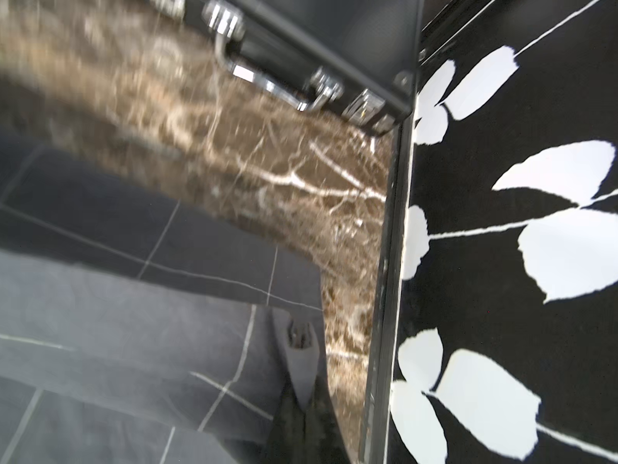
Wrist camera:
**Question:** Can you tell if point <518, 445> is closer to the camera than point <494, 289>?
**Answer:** Yep

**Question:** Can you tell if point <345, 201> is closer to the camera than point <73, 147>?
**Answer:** Nope

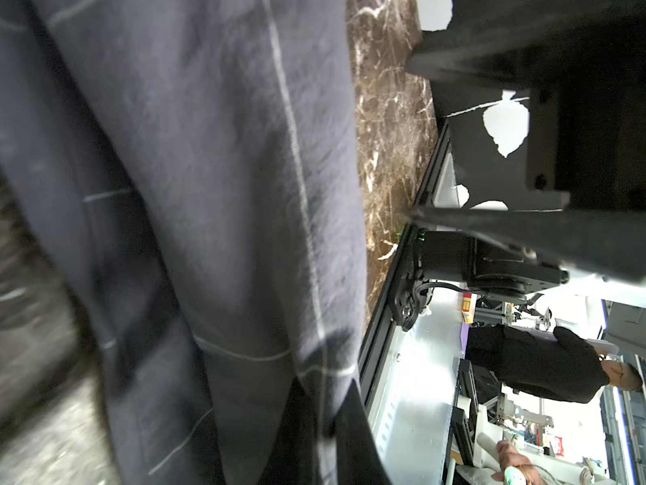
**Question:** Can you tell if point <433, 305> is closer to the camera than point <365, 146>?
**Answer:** Nope

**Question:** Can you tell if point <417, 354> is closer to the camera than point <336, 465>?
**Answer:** Nope

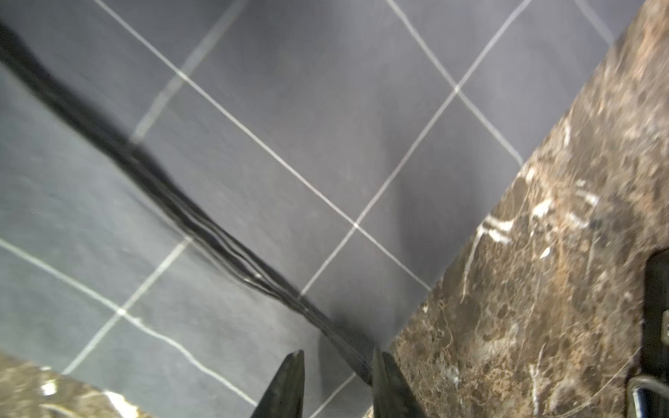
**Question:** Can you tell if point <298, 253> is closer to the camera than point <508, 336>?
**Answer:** Yep

